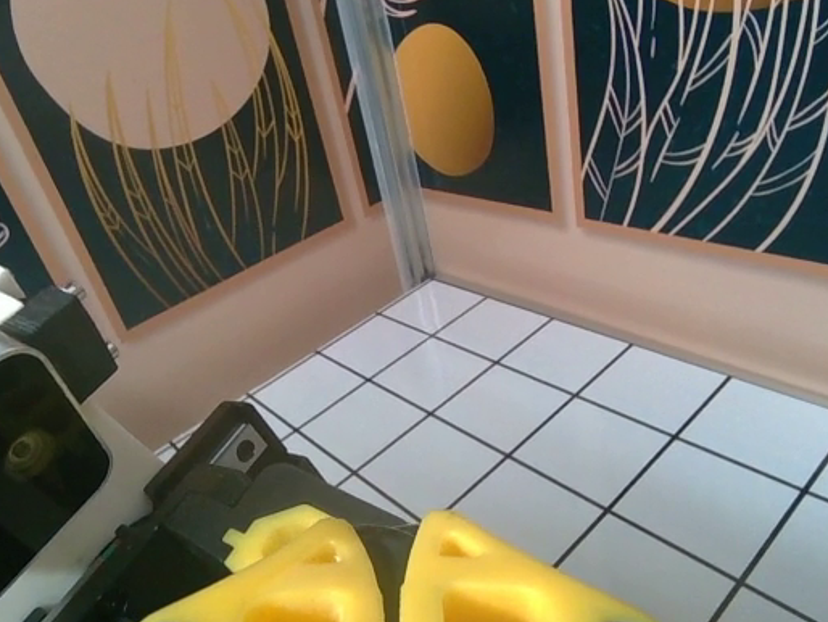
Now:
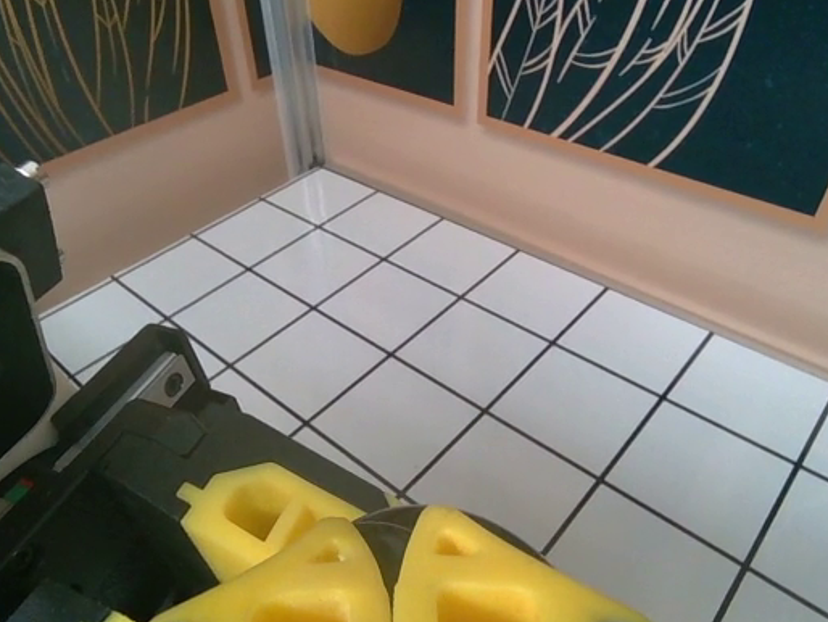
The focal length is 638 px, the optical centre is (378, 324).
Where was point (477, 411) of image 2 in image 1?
[599, 511]
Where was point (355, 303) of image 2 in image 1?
[470, 407]
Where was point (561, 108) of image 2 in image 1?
[658, 205]
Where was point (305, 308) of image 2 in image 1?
[422, 414]
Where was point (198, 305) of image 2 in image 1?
[323, 416]
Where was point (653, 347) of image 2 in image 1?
[788, 436]
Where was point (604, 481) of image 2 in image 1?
[745, 583]
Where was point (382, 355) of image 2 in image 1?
[499, 457]
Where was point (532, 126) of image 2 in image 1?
[631, 224]
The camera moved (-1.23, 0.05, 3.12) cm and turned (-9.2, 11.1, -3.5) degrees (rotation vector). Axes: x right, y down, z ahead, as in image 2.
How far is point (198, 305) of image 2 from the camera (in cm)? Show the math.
Same point in image 1: (323, 416)
Lens distortion: small
With the camera's turn undone = (323, 416) rotated by (9.2, -11.1, 3.5) degrees = (193, 307)
Shift in x = 193 - 198 = -5 px, too small to triangulate
Estimated depth ~ 62.5 cm
